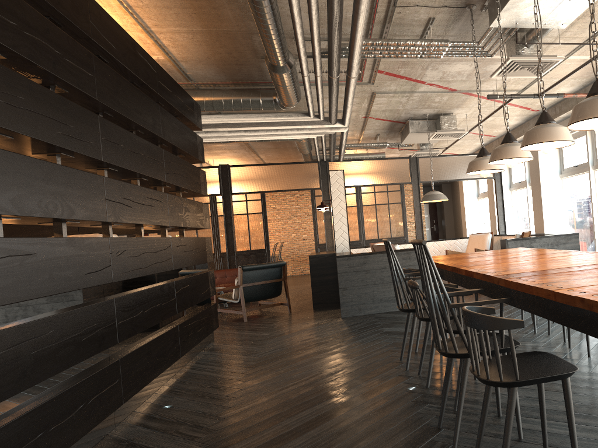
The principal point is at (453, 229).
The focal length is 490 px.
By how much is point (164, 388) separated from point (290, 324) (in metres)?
2.43

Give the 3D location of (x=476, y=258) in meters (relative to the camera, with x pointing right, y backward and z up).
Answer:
(0.21, -4.23, -0.25)

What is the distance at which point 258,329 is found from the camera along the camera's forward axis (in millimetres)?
6066

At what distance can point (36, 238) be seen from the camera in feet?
7.58

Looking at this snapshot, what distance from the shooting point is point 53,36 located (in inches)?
103

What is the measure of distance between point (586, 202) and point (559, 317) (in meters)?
7.17

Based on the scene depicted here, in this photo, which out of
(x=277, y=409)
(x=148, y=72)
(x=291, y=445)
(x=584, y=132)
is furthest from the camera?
(x=584, y=132)

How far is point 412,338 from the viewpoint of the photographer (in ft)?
12.4

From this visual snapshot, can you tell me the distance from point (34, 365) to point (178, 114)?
11.0ft

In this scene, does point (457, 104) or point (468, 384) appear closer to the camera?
point (468, 384)

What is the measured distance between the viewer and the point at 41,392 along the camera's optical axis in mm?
2343

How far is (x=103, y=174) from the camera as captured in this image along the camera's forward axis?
11.0 ft

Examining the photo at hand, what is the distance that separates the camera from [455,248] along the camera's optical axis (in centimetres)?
1037

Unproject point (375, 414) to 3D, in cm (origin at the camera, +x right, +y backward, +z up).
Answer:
(-46, -290, -111)

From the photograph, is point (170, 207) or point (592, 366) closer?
point (592, 366)

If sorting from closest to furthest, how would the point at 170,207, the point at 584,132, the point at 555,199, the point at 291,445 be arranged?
the point at 291,445, the point at 170,207, the point at 584,132, the point at 555,199

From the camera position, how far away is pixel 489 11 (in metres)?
4.38

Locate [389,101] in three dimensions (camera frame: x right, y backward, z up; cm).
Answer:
(-99, -752, 198)

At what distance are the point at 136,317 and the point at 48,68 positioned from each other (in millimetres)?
1691

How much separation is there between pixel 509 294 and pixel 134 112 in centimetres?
315

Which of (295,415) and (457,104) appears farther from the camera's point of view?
(457,104)

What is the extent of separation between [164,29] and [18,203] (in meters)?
2.89

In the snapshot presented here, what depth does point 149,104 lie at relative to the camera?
3991 millimetres
